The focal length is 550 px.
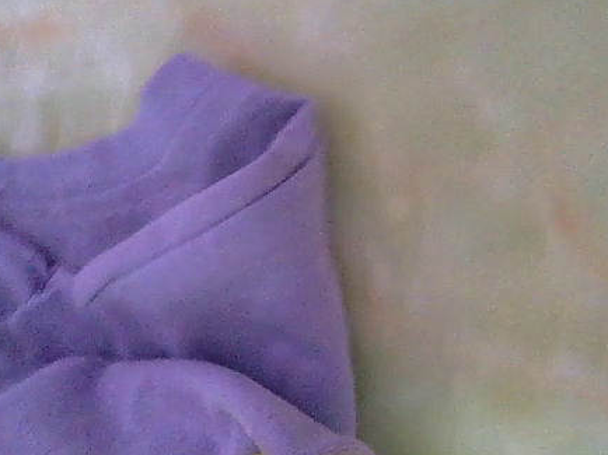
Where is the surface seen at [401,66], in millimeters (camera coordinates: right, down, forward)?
(16, -27, 93)

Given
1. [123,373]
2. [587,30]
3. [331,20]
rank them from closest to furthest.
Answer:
[587,30] → [331,20] → [123,373]

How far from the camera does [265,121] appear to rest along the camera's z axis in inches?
4.16

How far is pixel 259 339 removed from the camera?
11.0 cm

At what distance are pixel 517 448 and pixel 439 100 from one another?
0.204ft

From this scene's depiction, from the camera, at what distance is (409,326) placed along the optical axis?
0.103 metres

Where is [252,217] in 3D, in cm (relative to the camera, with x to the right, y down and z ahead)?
(-1.0, -0.2, 10.6)

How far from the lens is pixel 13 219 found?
0.157 m

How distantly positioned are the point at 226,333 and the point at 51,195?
2.74 inches

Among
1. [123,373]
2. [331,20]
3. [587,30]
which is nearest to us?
[587,30]

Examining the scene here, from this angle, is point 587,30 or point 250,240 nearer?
point 587,30

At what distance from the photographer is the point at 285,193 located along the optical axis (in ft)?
0.338

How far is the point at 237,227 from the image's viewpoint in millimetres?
108

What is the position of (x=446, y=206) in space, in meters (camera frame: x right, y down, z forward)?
(0.024, -0.003, 0.094)

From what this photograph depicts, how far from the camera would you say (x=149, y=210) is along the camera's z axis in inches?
4.96

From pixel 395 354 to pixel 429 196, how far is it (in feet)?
0.105

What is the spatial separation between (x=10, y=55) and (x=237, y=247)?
3.91 inches

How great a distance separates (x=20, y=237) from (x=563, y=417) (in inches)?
5.75

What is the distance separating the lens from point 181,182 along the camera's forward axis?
11.9cm

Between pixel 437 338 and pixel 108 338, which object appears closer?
pixel 437 338

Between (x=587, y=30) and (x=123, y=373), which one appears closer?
(x=587, y=30)

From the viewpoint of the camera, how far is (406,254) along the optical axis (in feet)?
0.328

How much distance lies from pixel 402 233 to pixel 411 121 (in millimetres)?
20
